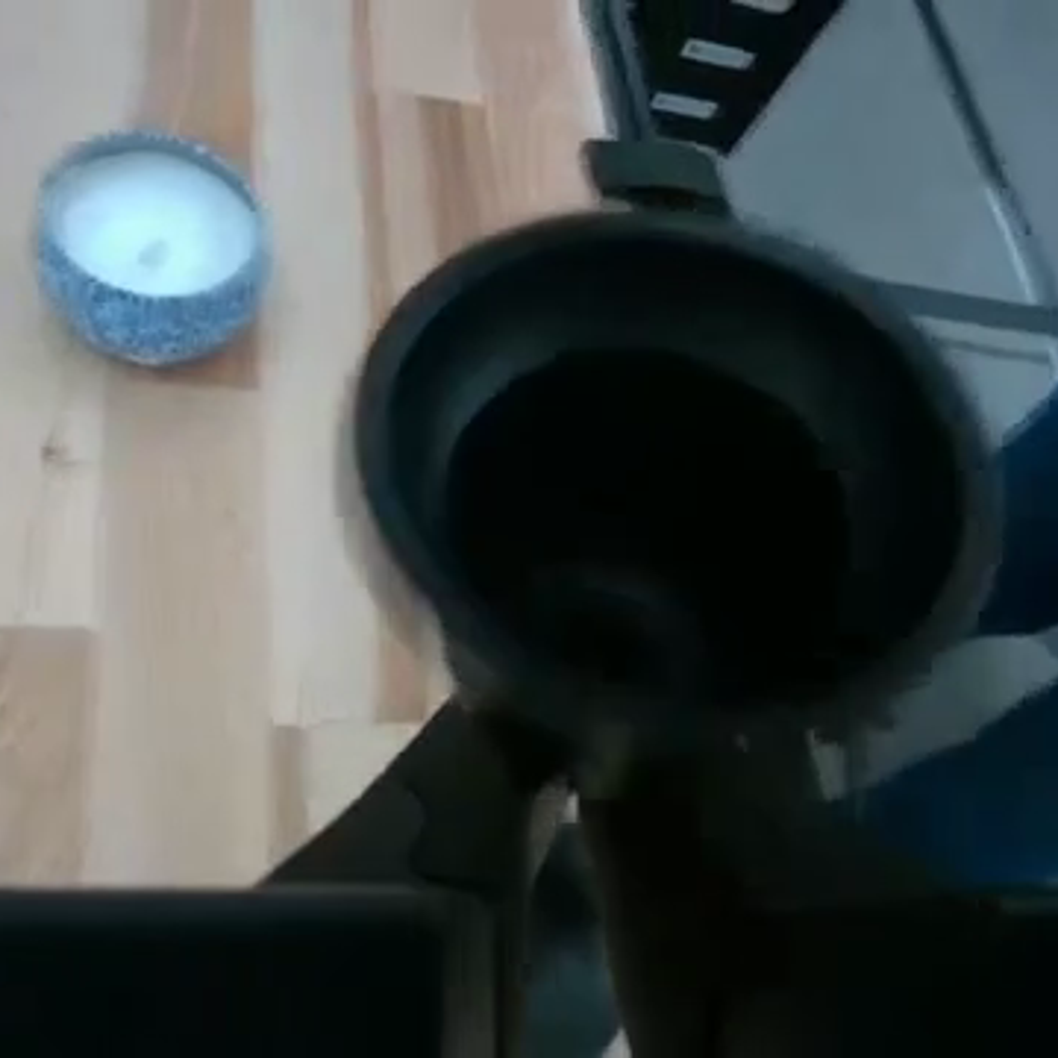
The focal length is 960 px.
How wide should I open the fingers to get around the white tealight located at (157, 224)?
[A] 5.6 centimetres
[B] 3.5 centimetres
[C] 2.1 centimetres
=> [A]
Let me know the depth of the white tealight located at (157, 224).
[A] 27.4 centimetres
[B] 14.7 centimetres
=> [A]
